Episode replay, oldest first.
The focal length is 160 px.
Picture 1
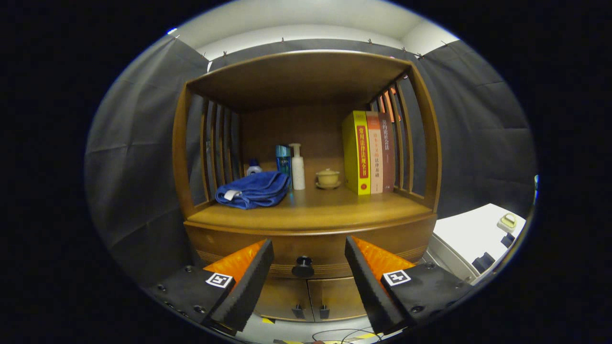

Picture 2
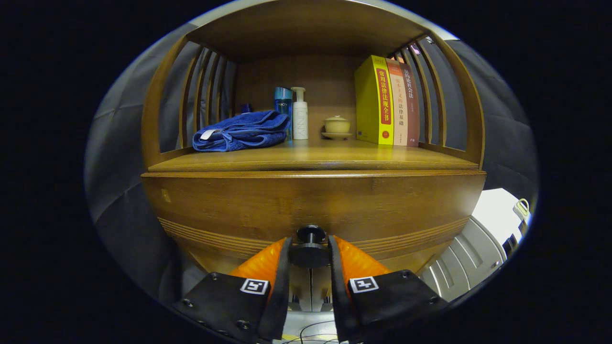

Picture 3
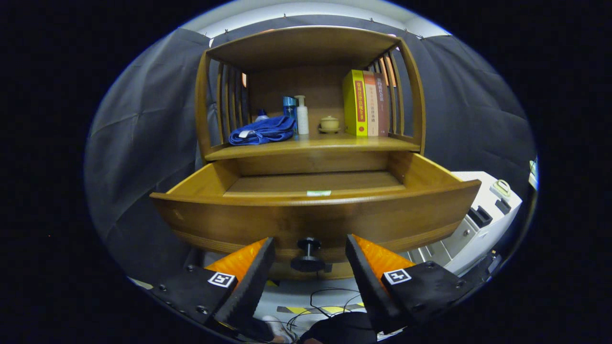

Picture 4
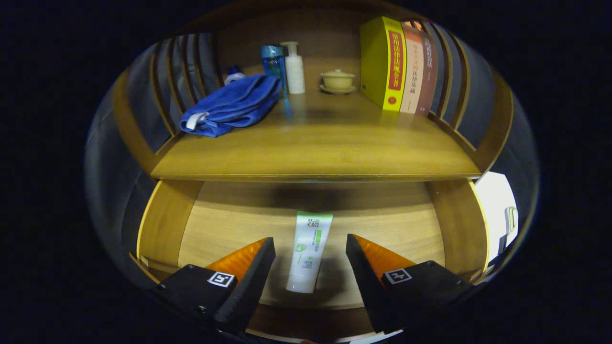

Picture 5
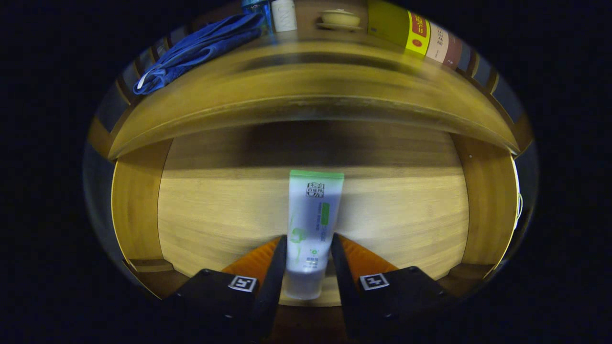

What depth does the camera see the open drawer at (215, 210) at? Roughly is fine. approx. 166 millimeters
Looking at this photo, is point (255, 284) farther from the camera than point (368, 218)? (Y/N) N
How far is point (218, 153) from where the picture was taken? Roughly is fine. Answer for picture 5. approx. 189 millimeters
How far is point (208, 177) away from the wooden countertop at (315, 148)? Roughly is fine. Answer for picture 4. approx. 132 millimeters
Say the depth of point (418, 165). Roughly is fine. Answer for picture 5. approx. 172 millimeters
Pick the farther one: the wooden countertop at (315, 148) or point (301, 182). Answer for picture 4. the wooden countertop at (315, 148)
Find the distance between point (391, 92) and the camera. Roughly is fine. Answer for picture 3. approx. 396 millimeters
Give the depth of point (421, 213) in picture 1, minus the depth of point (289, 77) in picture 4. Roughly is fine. -66 millimeters
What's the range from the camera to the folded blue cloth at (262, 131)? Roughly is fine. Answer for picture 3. approx. 422 millimeters
